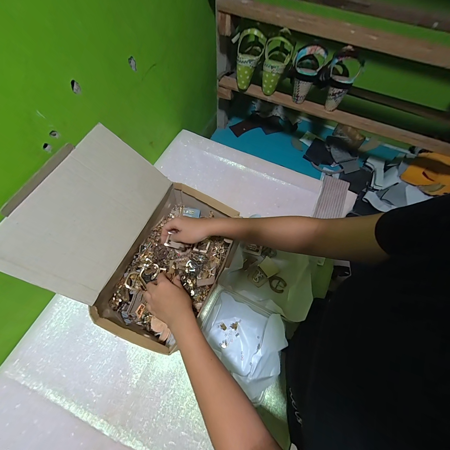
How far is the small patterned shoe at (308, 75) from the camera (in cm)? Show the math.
Edges: (322, 46), (292, 100)
True size across the view ~ 18.0 cm
Apparent size = sqrt((322 - 292)**2 + (100 - 46)**2) = 62 px
Focal length ~ 210 px
Depth = focal length * true size / apparent size = 210 * 18.0 / 62 = 61.0 cm
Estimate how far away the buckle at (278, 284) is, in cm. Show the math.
Edges: (269, 284), (286, 284)
True size across the view ~ 4.6 cm
Apparent size = 286 - 269 = 17 px
Depth = focal length * true size / apparent size = 210 * 4.6 / 17 = 56.8 cm
